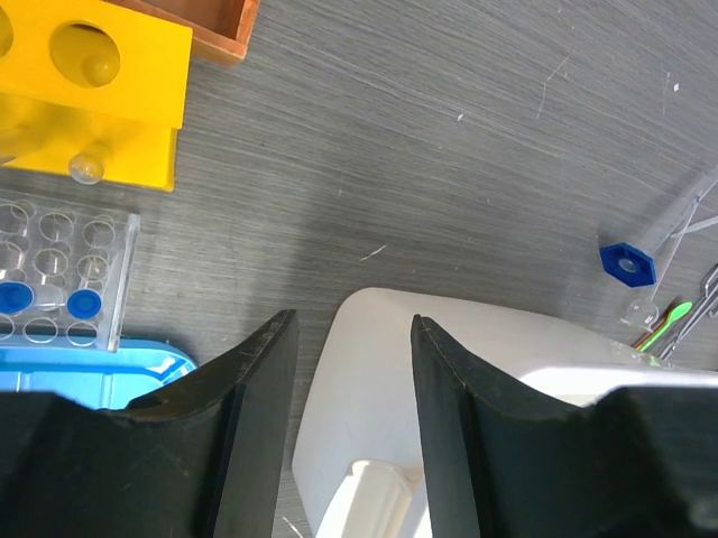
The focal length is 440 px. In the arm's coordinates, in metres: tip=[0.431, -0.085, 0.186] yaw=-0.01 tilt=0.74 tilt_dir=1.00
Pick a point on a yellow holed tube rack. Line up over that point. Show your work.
Yellow holed tube rack: pixel (93, 72)
Where the gripper would land: (244, 233)
Gap right in the picture ≈ -0.072 m
Gap up in the picture ≈ 0.083 m
Picture right, in the arm's axes = (cos(yaw), sin(yaw)) = (cos(-0.01), sin(-0.01)) = (1.000, -0.010)
Picture up, in the arm's axes = (-sin(yaw), cos(yaw)) = (0.010, 1.000)
Move = gap right × picture right + gap up × picture up = -0.072 × (1.000, -0.010) + 0.083 × (0.010, 1.000) = (-0.071, 0.084) m
New position = tip + move = (0.431, -0.085) + (-0.071, 0.084) = (0.360, -0.001) m
Length of the move = √((-0.071)² + 0.084²) = 0.110 m
Already lined up (within 0.02 m)? 0.110 ≥ 0.02, so no
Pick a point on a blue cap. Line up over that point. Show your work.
Blue cap: pixel (85, 302)
Where the gripper would land: (244, 233)
Gap right in the picture ≈ -0.087 m
Gap up in the picture ≈ -0.009 m
Picture right, in the arm's axes = (cos(yaw), sin(yaw)) = (cos(-0.01), sin(-0.01)) = (1.000, -0.010)
Picture up, in the arm's axes = (-sin(yaw), cos(yaw)) = (0.010, 1.000)
Move = gap right × picture right + gap up × picture up = -0.087 × (1.000, -0.010) + (-0.009) × (0.010, 1.000) = (-0.087, -0.008) m
New position = tip + move = (0.431, -0.085) + (-0.087, -0.008) = (0.344, -0.093) m
Length of the move = √((-0.087)² + (-0.008)²) = 0.087 m
Already lined up (within 0.02 m)? 0.087 ≥ 0.02, so no
